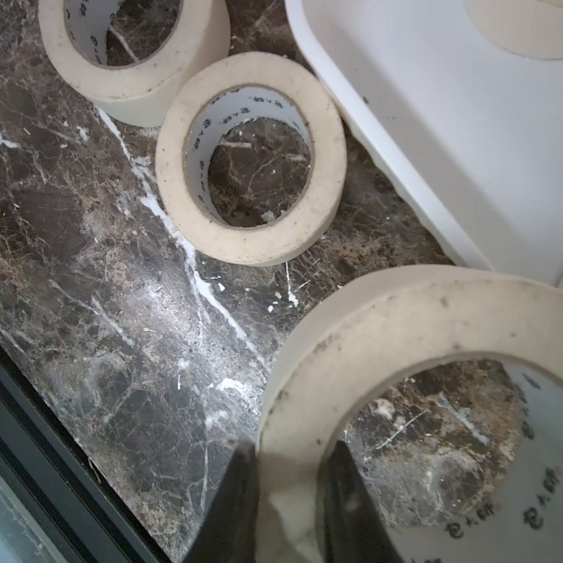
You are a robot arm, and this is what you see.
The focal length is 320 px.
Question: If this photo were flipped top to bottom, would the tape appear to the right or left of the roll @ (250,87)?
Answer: left

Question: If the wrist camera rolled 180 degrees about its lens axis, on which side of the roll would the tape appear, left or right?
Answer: right

